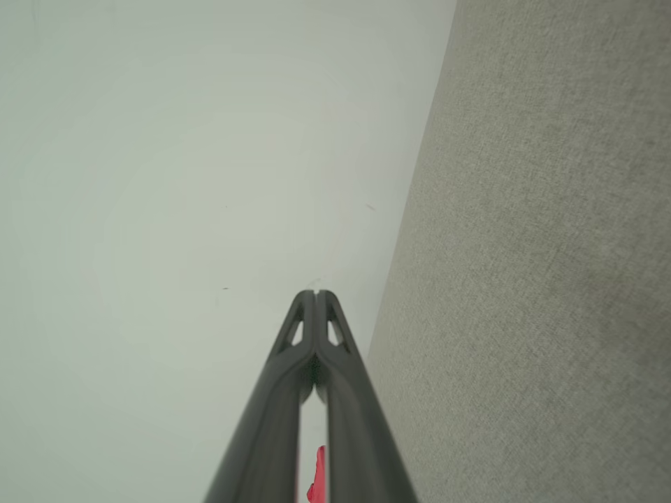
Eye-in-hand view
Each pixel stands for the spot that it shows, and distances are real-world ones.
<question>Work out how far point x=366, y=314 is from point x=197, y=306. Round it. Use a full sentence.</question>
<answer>The distance separating point x=366, y=314 and point x=197, y=306 is roughly 0.32 m.</answer>
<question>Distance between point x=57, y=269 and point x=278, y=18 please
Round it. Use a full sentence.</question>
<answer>The real-world distance between point x=57, y=269 and point x=278, y=18 is approximately 0.53 m.</answer>
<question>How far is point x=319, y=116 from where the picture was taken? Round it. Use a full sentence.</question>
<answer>The depth of point x=319, y=116 is 0.52 m.</answer>
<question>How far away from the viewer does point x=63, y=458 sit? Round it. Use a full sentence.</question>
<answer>The distance between the camera and point x=63, y=458 comes out to 0.60 m.</answer>
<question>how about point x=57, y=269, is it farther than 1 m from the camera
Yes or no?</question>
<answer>no</answer>
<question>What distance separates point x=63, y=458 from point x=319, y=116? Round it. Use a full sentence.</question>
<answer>The straight-line distance between point x=63, y=458 and point x=319, y=116 is 0.80 m.</answer>
